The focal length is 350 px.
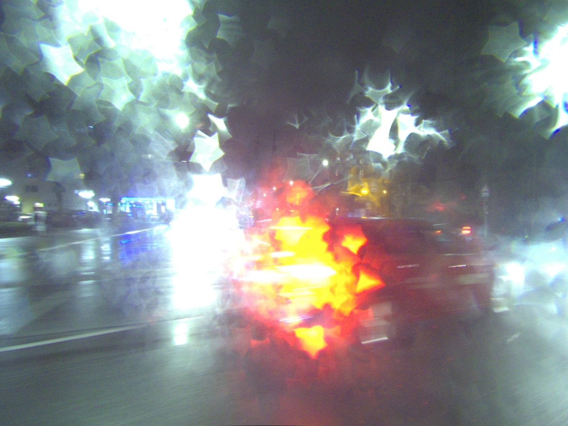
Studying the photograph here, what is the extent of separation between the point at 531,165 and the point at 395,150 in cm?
1991

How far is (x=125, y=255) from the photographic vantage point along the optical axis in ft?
41.3

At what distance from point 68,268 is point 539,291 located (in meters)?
11.6

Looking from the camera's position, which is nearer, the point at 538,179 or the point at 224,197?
the point at 224,197

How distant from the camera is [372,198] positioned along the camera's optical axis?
98.0ft

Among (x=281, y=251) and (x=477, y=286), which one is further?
(x=477, y=286)

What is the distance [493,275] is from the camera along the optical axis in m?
5.52

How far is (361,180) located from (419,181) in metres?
27.8

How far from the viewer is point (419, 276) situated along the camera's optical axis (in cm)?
443

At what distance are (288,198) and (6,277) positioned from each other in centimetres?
733

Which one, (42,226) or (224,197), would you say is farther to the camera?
(42,226)

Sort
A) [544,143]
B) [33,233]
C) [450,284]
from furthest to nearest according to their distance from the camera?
[544,143] → [33,233] → [450,284]

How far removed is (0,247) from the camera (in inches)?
588

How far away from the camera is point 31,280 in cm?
795

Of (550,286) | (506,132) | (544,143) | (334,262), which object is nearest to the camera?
(334,262)

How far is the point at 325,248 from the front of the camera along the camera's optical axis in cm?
380

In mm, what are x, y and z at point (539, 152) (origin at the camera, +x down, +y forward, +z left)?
(-6494, 40551, -28425)

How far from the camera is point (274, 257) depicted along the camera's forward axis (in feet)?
12.6

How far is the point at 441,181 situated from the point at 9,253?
52998 millimetres

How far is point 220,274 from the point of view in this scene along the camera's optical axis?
871 cm

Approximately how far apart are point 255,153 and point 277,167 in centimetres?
2240

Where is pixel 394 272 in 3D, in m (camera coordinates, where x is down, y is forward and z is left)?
(0.67, 4.16, -1.29)

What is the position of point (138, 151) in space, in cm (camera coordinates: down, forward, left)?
(-779, 4479, 1903)
